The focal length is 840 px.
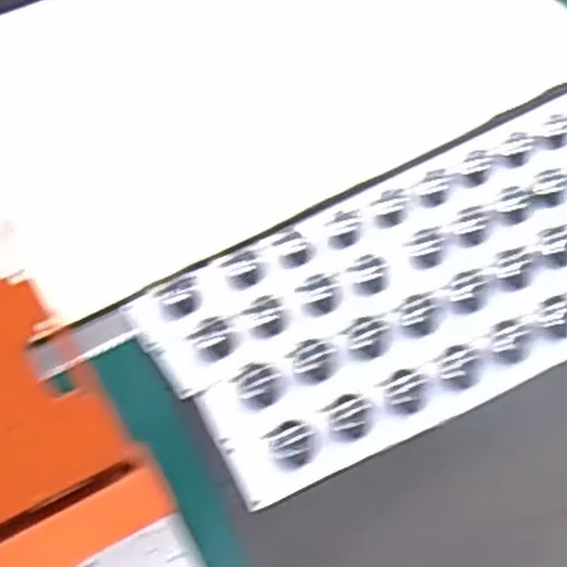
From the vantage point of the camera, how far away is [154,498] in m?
0.41

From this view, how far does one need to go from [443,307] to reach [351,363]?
0.210 ft

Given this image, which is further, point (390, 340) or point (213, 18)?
point (213, 18)

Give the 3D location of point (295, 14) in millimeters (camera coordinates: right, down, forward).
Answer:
(12, -229, 750)

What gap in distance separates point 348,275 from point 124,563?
216 millimetres

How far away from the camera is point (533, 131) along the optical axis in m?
0.57

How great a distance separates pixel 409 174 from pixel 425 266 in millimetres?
81

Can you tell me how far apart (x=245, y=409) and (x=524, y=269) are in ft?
0.61

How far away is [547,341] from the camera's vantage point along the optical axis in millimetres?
463

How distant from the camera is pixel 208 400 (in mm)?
477

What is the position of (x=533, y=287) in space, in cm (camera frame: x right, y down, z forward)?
(15.1, 0.3, 49.6)

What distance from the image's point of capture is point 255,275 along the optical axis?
0.53 metres

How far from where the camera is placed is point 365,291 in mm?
513

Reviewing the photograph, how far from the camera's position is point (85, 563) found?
1.275 feet

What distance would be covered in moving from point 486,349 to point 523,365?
0.078ft

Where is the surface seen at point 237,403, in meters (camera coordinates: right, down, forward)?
(-0.025, 0.068, 0.472)

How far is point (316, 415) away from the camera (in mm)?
450

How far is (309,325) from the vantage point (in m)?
0.51

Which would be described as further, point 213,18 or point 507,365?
point 213,18

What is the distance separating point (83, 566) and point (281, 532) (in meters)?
0.10
